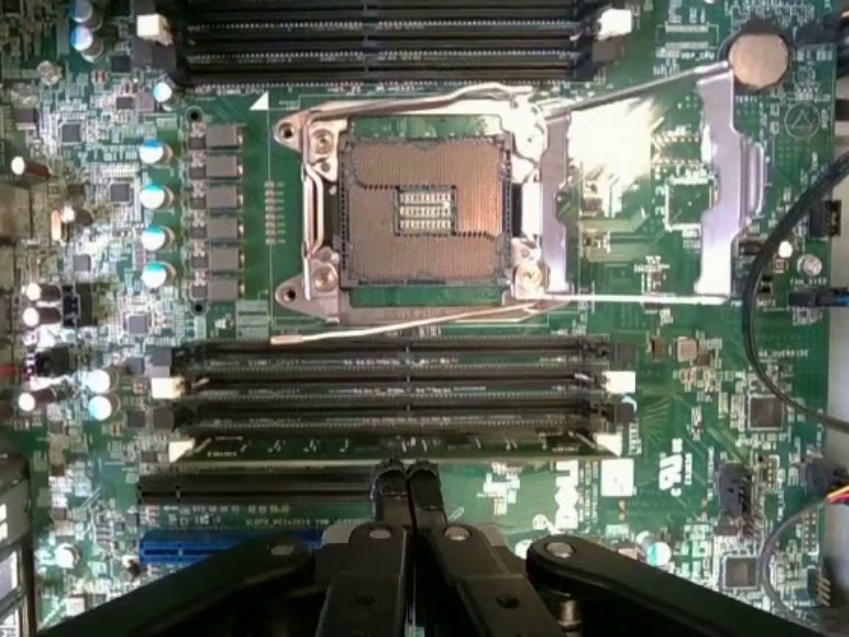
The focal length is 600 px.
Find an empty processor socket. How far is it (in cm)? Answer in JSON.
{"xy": [423, 210], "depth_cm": 20.6}
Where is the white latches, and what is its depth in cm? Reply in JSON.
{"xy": [617, 442], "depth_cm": 19.3}
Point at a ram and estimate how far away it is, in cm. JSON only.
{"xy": [485, 439], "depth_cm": 20.4}
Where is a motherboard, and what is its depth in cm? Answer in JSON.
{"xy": [666, 536], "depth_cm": 21.3}
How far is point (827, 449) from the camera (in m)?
0.211
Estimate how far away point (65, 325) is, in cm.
19.9
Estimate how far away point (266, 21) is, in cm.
20.3
